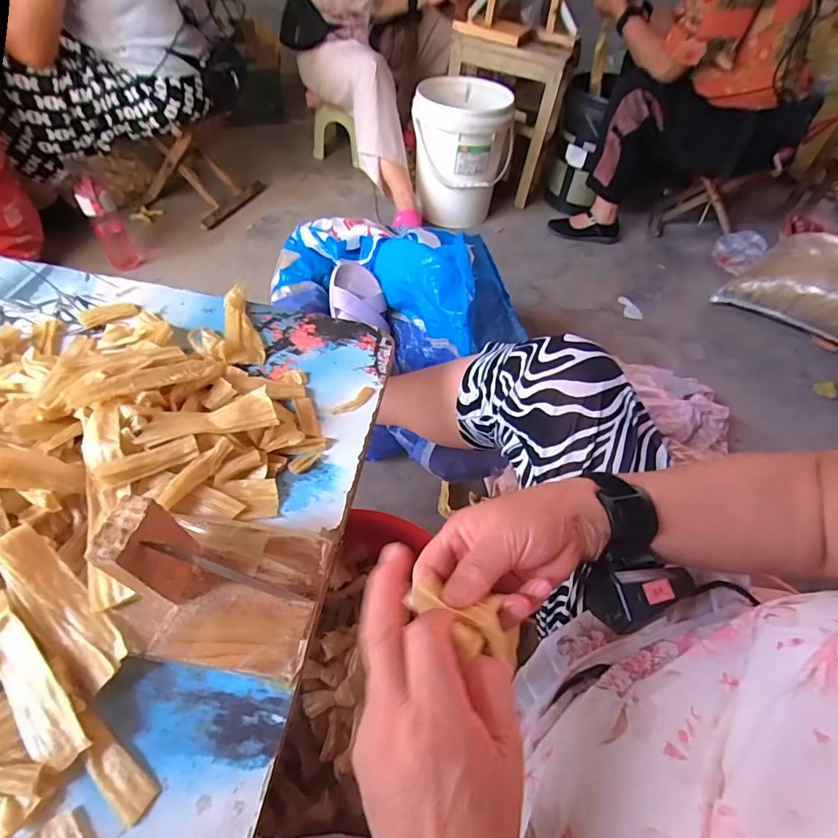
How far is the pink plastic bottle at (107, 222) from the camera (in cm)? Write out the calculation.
Edge pixels: (81, 175), (133, 269)
Physical size ~ 26.7 cm
Apparent size = sqrt((133 - 81)**2 + (269 - 175)**2) = 107 px
Focal length ~ 460 px
Depth = focal length * physical size / apparent size = 460 * 26.7 / 107 = 114.8 cm
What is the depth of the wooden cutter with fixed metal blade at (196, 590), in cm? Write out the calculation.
Edge pixels: (88, 561), (319, 611)
Physical size ~ 14.0 cm
Apparent size = sqrt((319 - 88)**2 + (611 - 561)**2) = 236 px
Depth = focal length * physical size / apparent size = 460 * 14.0 / 236 = 27.3 cm
